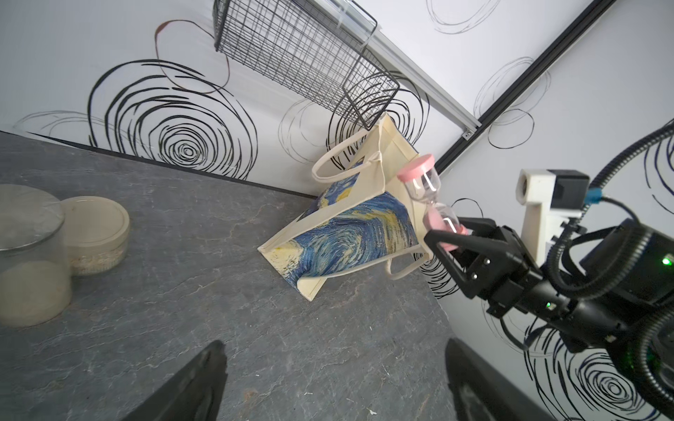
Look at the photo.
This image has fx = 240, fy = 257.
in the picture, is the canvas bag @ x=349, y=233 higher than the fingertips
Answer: yes
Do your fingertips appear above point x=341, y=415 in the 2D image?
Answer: yes
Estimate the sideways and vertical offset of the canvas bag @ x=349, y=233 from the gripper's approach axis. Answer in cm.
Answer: 2.8 cm to the right, then 14.9 cm down
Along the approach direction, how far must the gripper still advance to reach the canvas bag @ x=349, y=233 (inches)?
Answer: approx. 12.7 in
